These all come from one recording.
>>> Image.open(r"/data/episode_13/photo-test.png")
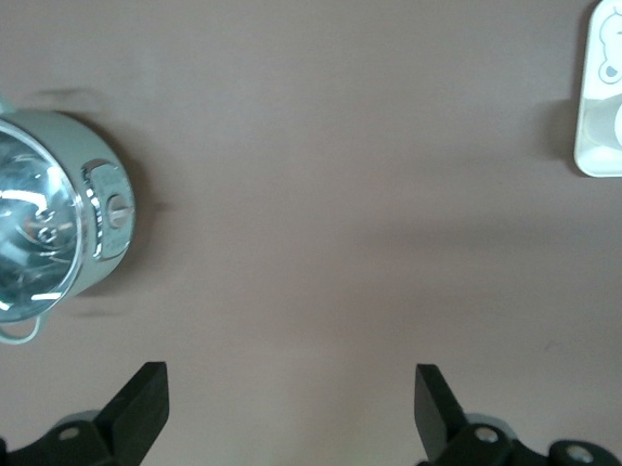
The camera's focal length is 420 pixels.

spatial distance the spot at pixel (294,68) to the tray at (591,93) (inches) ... 15
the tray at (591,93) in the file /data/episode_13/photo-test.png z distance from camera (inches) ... 20
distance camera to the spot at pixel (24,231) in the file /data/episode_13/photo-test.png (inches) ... 21
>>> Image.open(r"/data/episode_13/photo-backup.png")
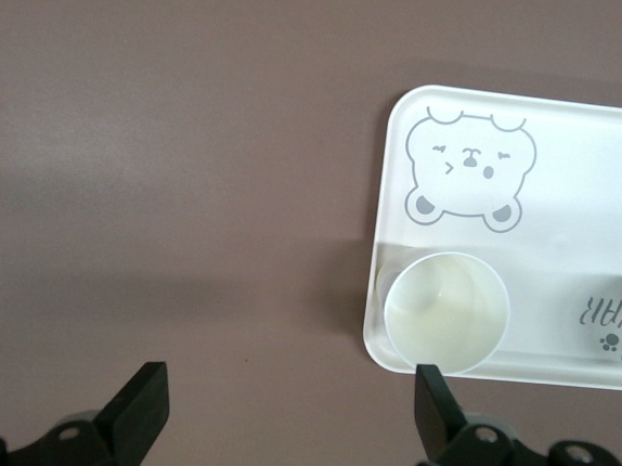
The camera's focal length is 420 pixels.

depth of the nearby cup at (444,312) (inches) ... 13
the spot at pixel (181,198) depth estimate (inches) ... 13
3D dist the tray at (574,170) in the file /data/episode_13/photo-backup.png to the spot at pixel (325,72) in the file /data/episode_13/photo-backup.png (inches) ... 8
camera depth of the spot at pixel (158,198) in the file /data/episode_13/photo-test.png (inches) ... 23
